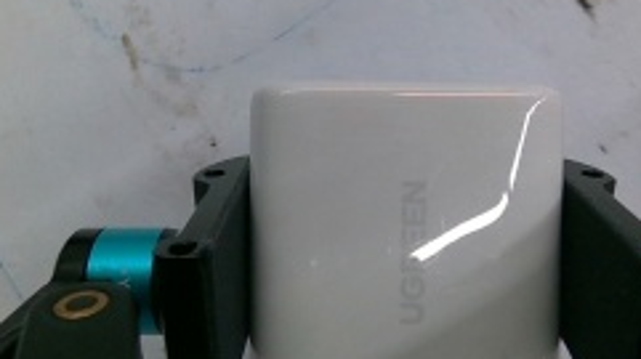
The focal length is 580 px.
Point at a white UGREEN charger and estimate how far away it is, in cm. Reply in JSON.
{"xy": [405, 174], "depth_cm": 8.8}
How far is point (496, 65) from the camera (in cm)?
16.0
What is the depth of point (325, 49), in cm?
15.7
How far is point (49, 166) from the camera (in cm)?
14.7
